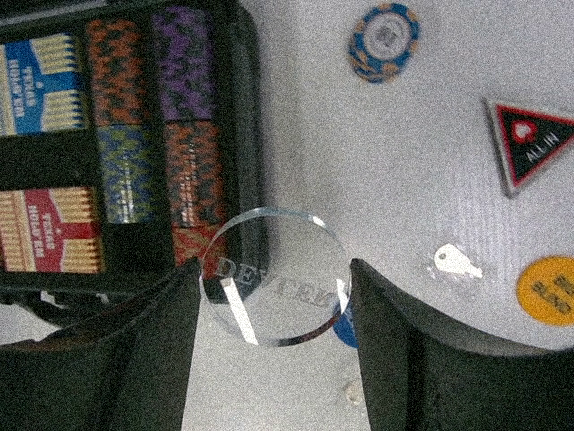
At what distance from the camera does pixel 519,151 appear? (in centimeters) about 23.1 centimetres
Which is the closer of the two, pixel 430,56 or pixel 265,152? pixel 430,56
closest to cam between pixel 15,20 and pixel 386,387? pixel 386,387
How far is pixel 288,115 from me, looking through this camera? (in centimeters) about 26.9 centimetres
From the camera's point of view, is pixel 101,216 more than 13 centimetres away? yes
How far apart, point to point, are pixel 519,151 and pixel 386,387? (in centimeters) about 20.6 centimetres
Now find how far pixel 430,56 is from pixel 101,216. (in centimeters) about 26.2 centimetres
